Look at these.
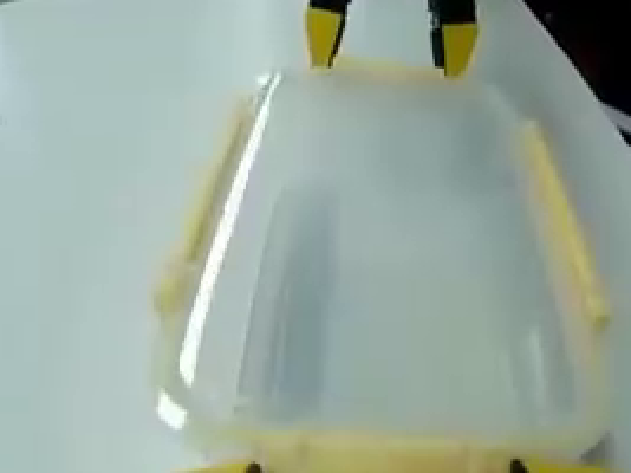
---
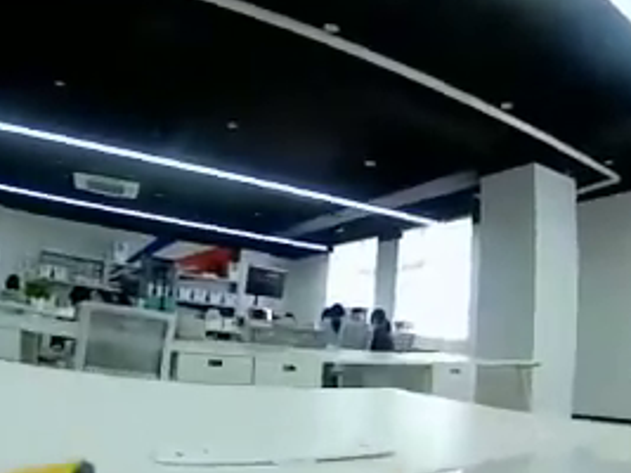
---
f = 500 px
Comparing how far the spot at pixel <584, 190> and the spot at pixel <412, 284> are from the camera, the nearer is the spot at pixel <584, 190>.
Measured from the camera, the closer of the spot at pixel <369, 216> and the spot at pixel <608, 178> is the spot at pixel <608, 178>.
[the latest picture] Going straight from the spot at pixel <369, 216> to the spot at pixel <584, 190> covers 263 cm.
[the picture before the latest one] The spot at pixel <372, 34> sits 49 cm from the camera.
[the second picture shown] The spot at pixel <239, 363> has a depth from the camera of 251 cm.
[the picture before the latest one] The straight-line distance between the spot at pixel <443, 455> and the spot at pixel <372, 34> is 47 cm.
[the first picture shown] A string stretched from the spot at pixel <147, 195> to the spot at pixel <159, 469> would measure 18 cm.
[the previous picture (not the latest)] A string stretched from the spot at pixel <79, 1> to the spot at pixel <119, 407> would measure 72 cm.
